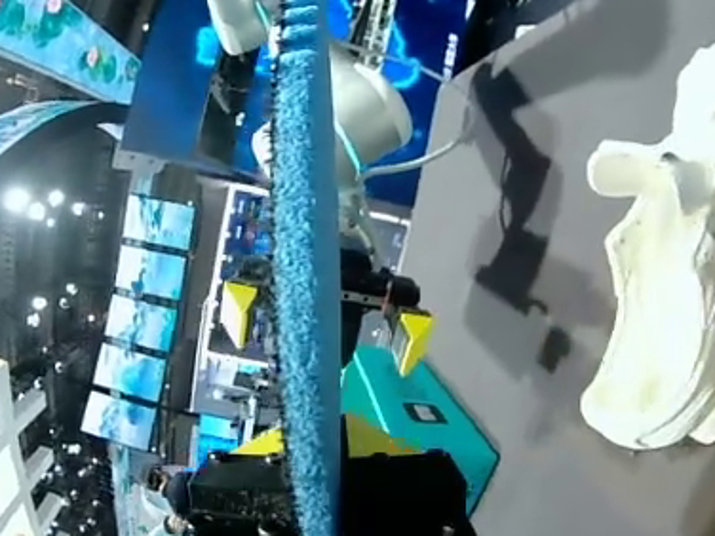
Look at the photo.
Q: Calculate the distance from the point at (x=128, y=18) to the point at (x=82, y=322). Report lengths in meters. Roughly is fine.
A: Roughly 4.85 m
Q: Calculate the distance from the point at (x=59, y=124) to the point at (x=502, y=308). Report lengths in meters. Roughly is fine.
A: Roughly 5.66 m
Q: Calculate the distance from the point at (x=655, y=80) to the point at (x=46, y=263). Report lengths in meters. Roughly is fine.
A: Roughly 6.36 m
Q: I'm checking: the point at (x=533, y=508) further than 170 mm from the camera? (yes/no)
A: Yes
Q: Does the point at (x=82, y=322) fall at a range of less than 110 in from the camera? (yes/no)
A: No
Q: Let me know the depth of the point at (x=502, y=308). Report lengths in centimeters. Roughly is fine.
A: Roughly 53 cm
